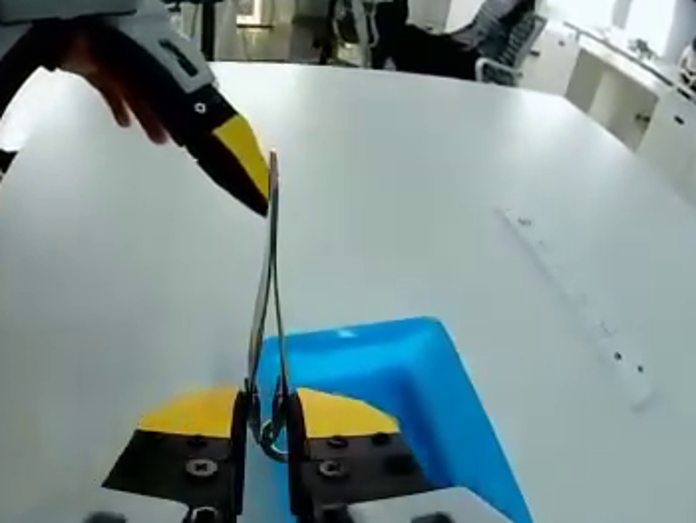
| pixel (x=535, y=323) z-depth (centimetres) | 36.4 |
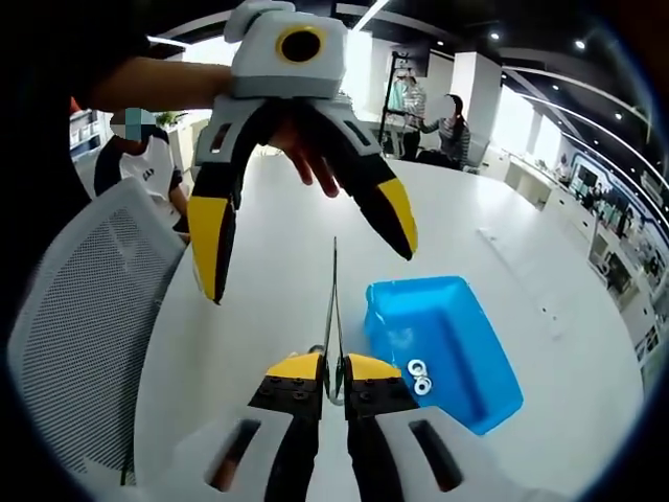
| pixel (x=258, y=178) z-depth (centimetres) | 52.1 |
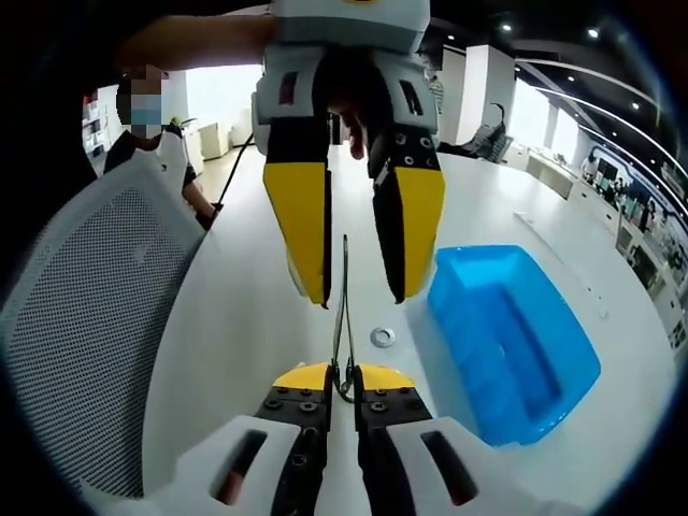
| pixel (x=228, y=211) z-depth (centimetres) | 32.6 |
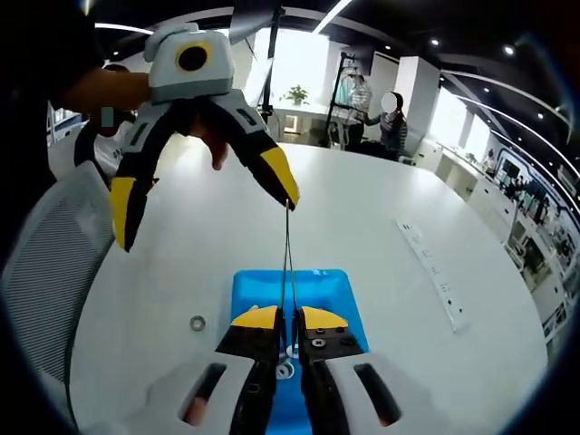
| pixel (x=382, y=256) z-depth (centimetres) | 30.2 |
